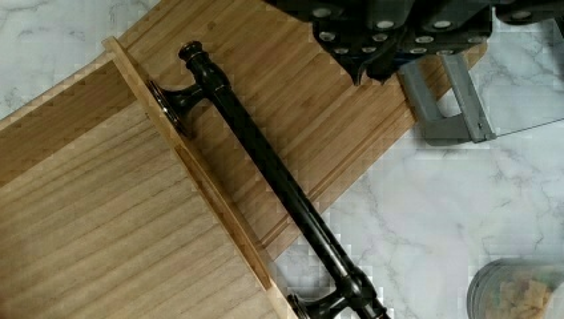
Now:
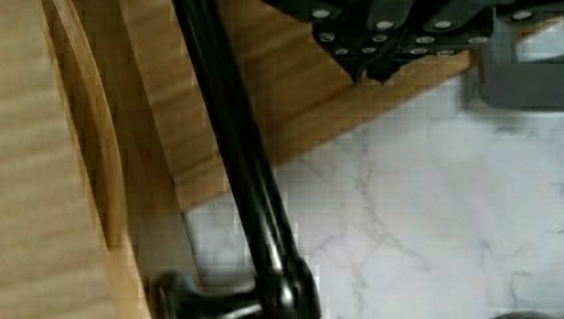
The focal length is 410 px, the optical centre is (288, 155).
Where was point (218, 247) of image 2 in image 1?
[300, 276]
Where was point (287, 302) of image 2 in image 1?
[357, 292]
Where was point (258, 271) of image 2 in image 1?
[336, 280]
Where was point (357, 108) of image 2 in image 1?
[356, 166]
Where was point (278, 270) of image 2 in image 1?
[346, 276]
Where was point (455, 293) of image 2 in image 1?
[451, 261]
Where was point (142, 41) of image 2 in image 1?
[217, 165]
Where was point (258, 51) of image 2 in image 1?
[288, 150]
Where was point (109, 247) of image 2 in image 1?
[266, 288]
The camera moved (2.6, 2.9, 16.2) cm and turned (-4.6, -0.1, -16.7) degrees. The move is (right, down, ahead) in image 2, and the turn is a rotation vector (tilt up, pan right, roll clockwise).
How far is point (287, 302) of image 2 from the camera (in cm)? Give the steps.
In image 1: (357, 292)
Lens distortion: small
Without the rotation = (357, 292) rotated by (4.6, 0.1, 16.7) degrees = (319, 270)
Shift in x = 319 − 287 = 32 px
Pixels from centre = 319 − 288 = 31 px
Depth = (focal length × move right − pixels from centre × move ahead) / shift = (410 × 2.6 − 31 × 16.2) / 32 = (1066 − 502.2) / 32 = 563.8 / 32 = 17.6 cm
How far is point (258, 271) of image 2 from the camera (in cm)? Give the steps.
In image 1: (336, 280)
Lens distortion: small
Without the rotation = (336, 280) rotated by (4.6, 0.1, 16.7) degrees = (303, 254)
Shift in x = 303 − 258 = 45 px
Pixels from centre = 303 − 288 = 15 px
Depth = (focal length × move right − pixels from centre × move ahead) / shift = (410 × 2.6 − 15 × 16.2) / 45 = (1066 − 243) / 45 = 823 / 45 = 18.3 cm
